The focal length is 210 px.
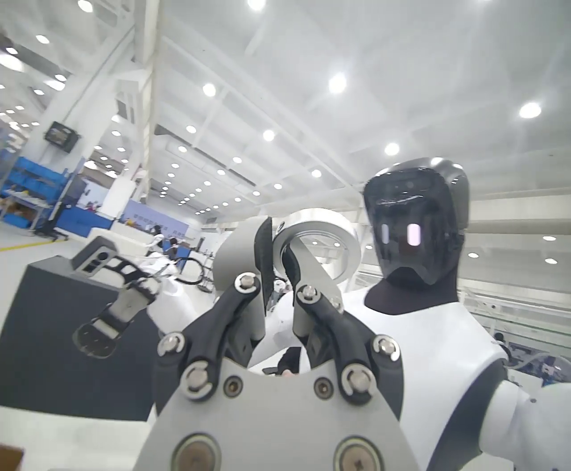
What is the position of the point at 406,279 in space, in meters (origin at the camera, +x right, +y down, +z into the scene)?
(0.235, 0.076, 0.385)

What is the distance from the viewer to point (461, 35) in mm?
2540

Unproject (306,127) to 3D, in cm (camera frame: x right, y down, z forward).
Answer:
(64.1, -254.0, 482.9)

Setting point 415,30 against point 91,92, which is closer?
point 415,30

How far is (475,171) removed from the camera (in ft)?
13.904

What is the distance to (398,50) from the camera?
3.020 metres

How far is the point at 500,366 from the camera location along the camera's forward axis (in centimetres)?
25.1

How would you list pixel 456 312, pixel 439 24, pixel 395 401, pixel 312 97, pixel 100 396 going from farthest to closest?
pixel 312 97 → pixel 439 24 → pixel 100 396 → pixel 456 312 → pixel 395 401

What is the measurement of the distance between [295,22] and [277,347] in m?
4.570

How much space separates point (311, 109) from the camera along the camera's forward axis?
443.3 centimetres

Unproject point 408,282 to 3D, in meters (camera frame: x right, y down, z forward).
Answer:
(0.238, 0.079, 0.383)

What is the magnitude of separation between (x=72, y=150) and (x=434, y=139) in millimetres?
7804

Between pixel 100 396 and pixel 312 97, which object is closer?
pixel 100 396

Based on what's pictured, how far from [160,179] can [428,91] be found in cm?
822.3

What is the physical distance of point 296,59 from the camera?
12.015 feet

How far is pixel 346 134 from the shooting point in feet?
15.306

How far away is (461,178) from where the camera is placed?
1.094 ft

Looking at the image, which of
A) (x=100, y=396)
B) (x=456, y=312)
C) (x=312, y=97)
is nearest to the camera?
(x=456, y=312)

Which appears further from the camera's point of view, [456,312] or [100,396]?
[100,396]

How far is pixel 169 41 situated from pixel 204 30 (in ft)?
3.138

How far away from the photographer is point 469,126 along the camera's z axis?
352.3 cm

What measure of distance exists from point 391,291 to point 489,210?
6.304m

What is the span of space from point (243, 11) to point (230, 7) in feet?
0.843
